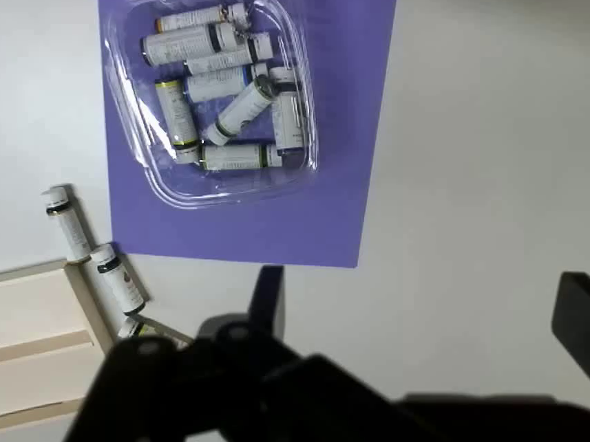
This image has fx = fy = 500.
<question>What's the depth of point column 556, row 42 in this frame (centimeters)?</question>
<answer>Point column 556, row 42 has a depth from the camera of 46.6cm.</answer>
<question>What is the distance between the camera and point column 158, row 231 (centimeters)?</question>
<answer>Looking through the camera, point column 158, row 231 is about 53.9cm away.</answer>
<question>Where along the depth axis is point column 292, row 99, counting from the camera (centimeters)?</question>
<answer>The z-distance from the camera to point column 292, row 99 is 45.9cm.</answer>
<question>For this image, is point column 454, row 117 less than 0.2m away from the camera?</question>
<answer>no</answer>
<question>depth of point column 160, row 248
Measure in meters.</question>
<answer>The distance from the camera to point column 160, row 248 is 0.546m.</answer>
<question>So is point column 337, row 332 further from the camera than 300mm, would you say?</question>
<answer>yes</answer>
